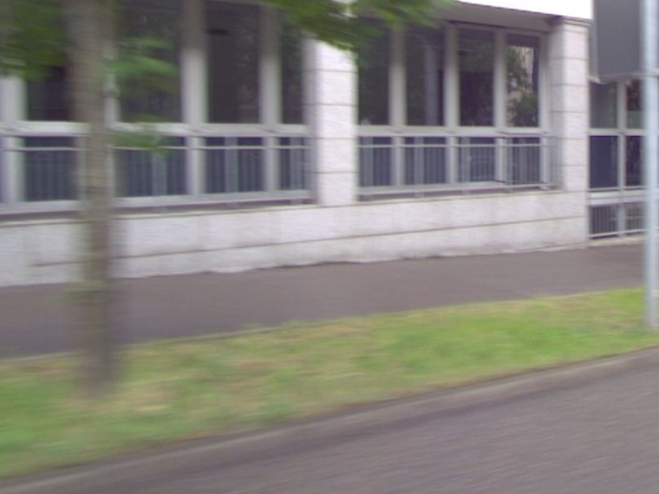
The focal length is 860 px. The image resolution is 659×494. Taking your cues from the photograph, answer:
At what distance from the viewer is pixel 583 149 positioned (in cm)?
1793

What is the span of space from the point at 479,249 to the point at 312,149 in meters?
3.33

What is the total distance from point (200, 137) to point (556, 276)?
578 centimetres

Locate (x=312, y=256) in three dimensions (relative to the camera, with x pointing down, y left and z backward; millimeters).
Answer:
(133, 199, -12337)

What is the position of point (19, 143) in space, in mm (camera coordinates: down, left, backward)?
(-1343, 3979, -12188)

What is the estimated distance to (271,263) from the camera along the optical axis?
473 inches

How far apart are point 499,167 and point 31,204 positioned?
22.8ft

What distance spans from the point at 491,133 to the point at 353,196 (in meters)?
4.96

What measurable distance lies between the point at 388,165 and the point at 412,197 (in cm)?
230

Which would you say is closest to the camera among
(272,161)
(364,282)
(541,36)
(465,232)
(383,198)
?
(364,282)

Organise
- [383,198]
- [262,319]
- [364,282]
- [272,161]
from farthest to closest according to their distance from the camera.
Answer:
[383,198], [272,161], [364,282], [262,319]

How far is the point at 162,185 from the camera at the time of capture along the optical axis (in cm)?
1136

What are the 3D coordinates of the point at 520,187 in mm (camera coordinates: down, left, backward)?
(-999, -3389, -15014)

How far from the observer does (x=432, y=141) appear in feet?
51.8

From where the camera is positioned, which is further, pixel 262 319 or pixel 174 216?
pixel 174 216

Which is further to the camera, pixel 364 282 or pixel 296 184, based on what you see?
pixel 296 184

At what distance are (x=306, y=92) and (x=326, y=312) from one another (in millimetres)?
4540

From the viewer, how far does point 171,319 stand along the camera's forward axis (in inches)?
334

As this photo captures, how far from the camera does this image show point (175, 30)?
13763 millimetres

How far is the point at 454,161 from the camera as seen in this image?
1367 centimetres

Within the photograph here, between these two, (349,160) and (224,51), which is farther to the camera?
(224,51)

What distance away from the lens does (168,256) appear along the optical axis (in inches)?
445

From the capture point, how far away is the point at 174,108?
14042 mm
